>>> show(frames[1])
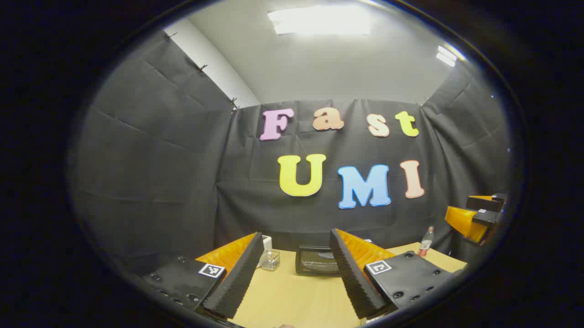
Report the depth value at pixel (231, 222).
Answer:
It's roughly 38.7 inches from the lens.
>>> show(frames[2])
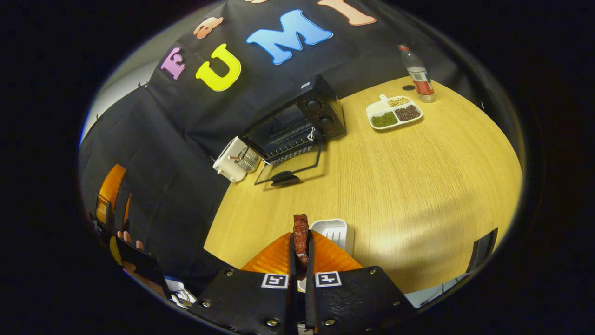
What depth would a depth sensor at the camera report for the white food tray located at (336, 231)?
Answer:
9.5 inches from the camera.
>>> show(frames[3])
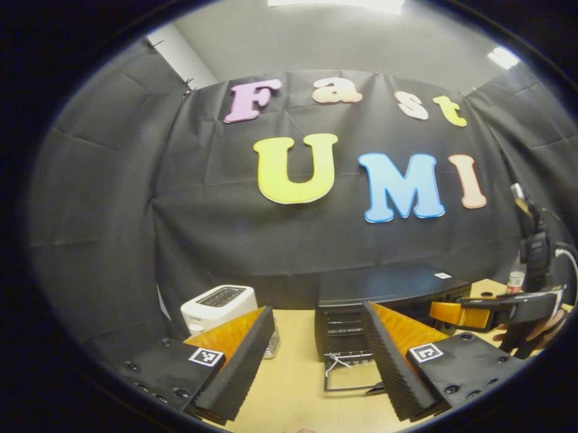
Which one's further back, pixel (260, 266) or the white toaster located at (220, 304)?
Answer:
pixel (260, 266)
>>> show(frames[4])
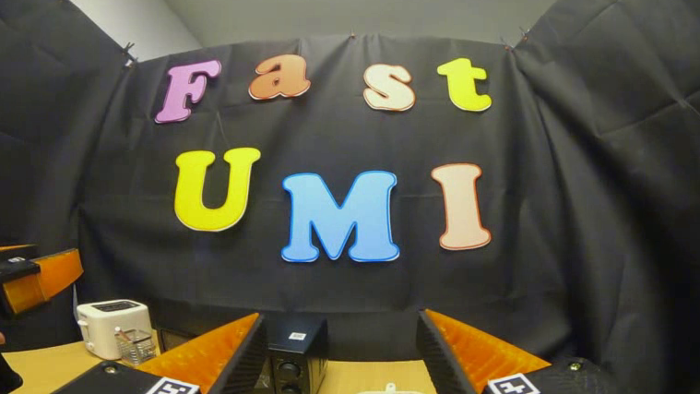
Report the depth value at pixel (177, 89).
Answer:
Maybe 38.8 inches.
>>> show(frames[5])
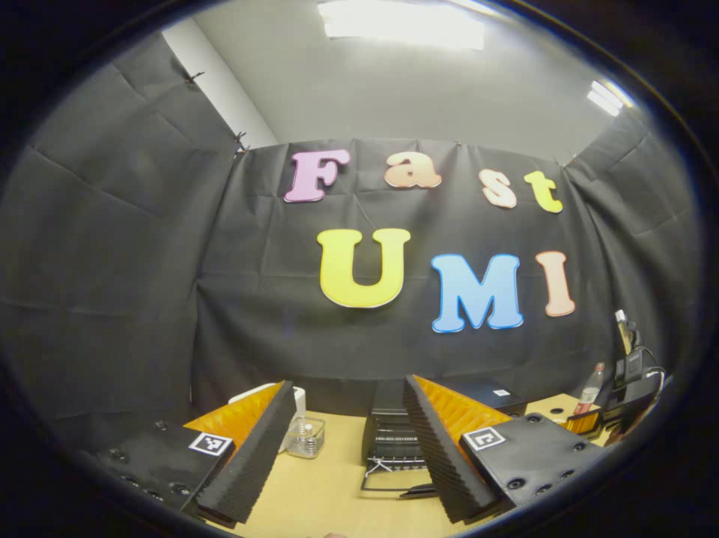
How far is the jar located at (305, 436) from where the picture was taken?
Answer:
The jar located at (305, 436) sits about 16.3 inches away.
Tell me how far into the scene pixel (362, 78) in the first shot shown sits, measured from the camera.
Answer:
72.0 inches or so.
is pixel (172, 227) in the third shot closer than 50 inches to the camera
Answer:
Yes
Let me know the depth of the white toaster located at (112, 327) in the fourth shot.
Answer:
About 19.0 inches from the camera.
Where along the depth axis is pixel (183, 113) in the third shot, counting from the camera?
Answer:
I'd estimate 34.5 inches.
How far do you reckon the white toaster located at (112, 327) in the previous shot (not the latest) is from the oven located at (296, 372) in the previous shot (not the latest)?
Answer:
Roughly 19.2 inches.
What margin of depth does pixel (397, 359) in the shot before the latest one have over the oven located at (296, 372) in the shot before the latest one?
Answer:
Estimated 11.0 inches.
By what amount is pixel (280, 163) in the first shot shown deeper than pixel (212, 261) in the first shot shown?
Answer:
Roughly 40.4 inches.
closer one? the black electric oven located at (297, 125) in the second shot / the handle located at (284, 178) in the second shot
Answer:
The closer one is the handle.
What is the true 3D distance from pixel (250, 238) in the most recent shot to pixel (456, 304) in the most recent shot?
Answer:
About 34.5 inches.
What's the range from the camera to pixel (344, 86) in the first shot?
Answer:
Maybe 83.9 inches.
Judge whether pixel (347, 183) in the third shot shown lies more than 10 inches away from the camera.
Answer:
Yes
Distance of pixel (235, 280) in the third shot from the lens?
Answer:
28.5 inches from the camera.
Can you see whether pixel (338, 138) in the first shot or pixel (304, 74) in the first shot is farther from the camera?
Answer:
Pixel (304, 74) in the first shot is farther.
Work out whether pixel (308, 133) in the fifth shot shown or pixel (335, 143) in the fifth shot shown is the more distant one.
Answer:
Pixel (308, 133) in the fifth shot shown is the farther one.
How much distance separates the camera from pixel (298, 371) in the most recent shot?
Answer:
30.5 inches.
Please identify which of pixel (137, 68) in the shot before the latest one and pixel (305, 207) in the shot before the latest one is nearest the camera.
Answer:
Pixel (305, 207) in the shot before the latest one is nearer.
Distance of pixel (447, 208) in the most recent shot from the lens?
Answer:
The depth is 37.9 inches.
